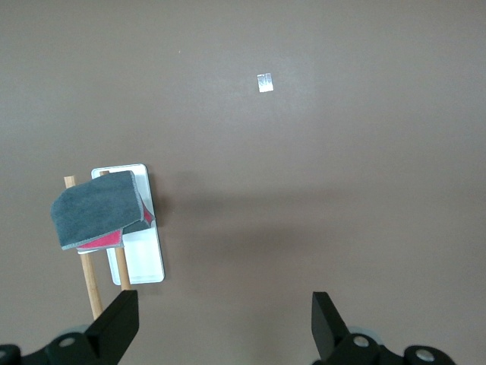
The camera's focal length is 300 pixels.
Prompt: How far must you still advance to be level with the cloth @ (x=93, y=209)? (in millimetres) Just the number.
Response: 275

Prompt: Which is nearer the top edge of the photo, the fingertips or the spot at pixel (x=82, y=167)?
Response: the spot at pixel (x=82, y=167)

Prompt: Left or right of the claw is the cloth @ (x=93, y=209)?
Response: left

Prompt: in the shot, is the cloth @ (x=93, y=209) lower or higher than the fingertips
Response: higher

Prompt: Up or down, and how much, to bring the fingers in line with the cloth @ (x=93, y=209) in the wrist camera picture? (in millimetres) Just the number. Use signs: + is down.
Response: -3

